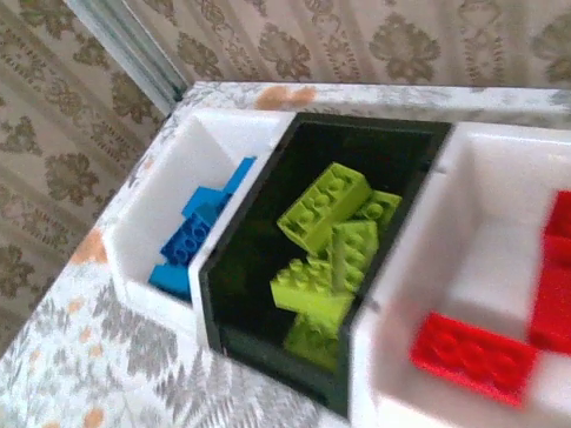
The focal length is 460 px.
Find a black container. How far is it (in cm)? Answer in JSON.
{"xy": [393, 152], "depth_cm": 30.2}
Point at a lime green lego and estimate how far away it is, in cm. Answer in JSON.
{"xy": [340, 191], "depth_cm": 32.8}
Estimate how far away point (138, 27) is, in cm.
56.1
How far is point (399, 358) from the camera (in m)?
0.264
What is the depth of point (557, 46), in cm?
33.2
